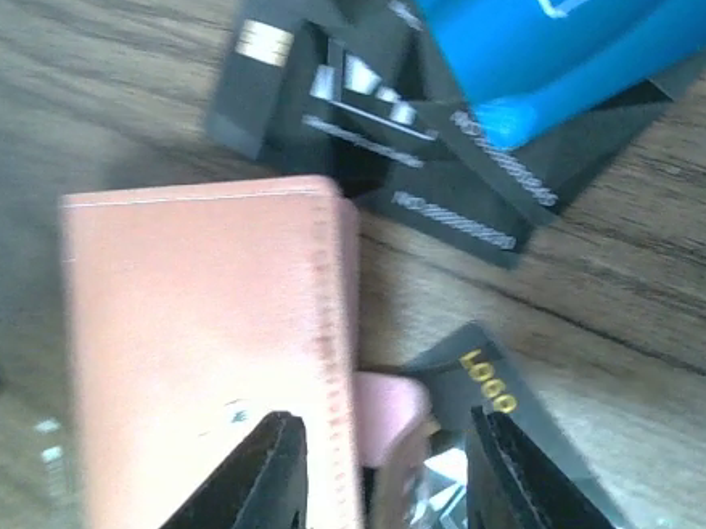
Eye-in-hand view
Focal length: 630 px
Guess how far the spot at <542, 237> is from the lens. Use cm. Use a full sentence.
Along the camera's viewing axis, the spot at <542, 237> is 13.0 cm out.
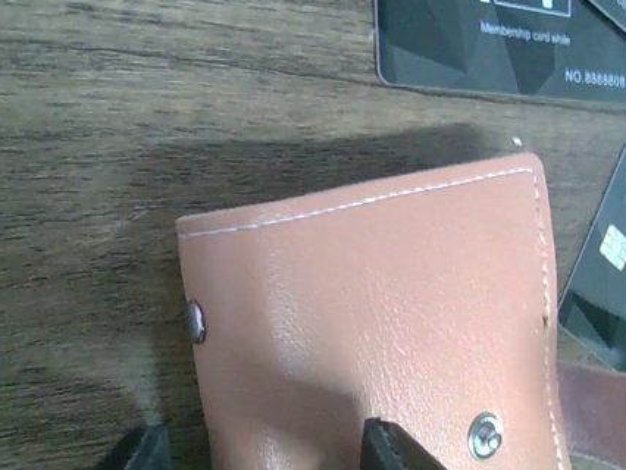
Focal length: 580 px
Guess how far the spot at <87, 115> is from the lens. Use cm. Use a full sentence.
Along the camera's viewing axis, the spot at <87, 115> is 8.9 cm out.
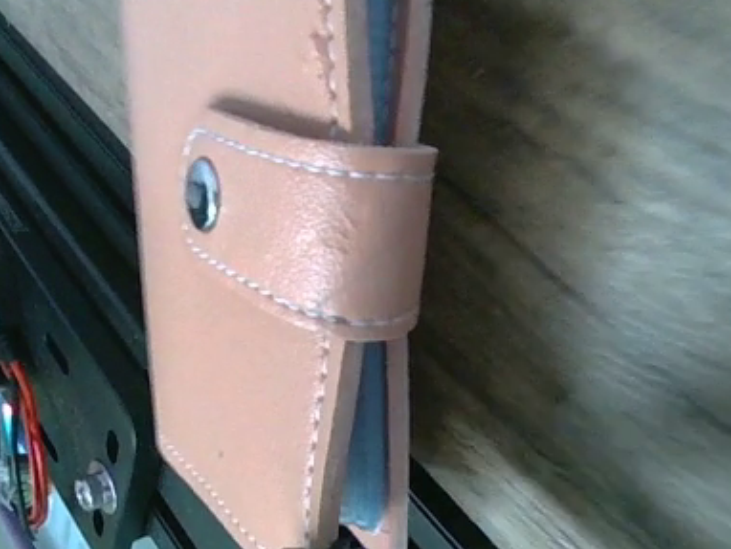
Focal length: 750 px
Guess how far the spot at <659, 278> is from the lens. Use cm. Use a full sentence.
Along the camera's viewing axis, the spot at <659, 278> is 9.1 cm out.
